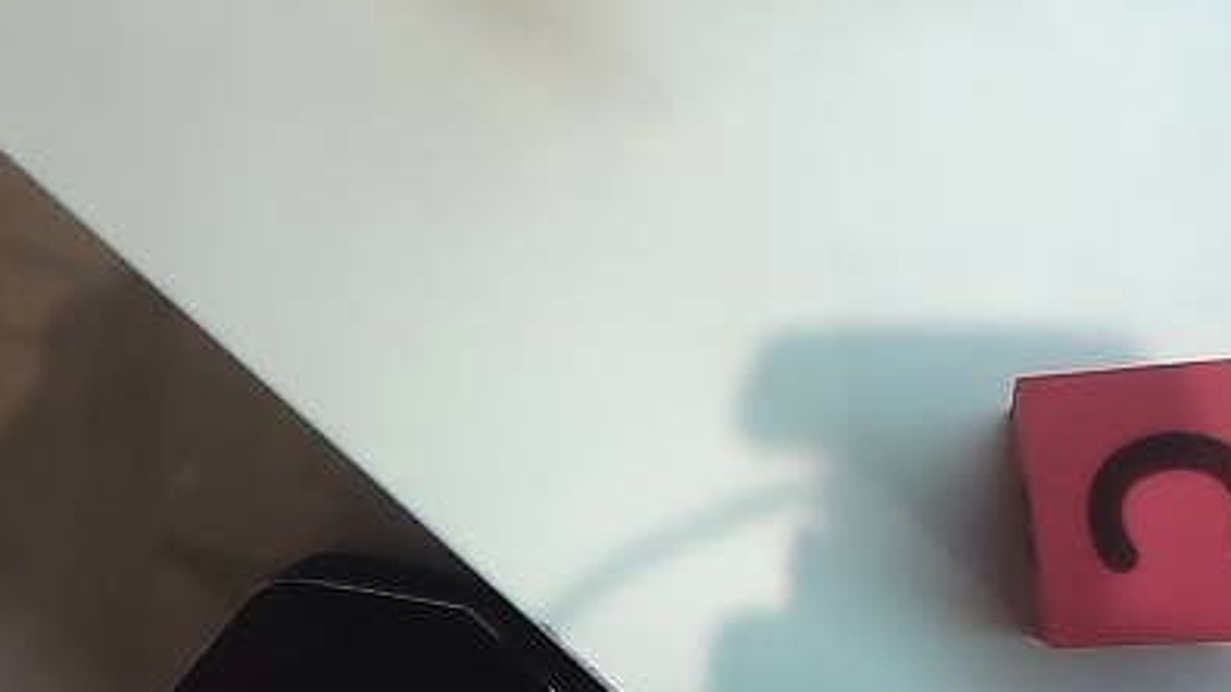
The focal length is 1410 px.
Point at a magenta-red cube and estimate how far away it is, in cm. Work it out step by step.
Location: (1173, 478)
Edges: (1165, 365), (1189, 641)
Size in pixels = sqrt((1189 - 1165)^2 + (641 - 365)^2) = 277 px
True size ≈ 5.0 cm
Depth = focal length * true size / size in pixels = 1410 * 5.0 / 277 = 25.5 cm
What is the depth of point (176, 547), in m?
1.162
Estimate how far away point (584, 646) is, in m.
0.330
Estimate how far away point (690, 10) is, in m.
0.353
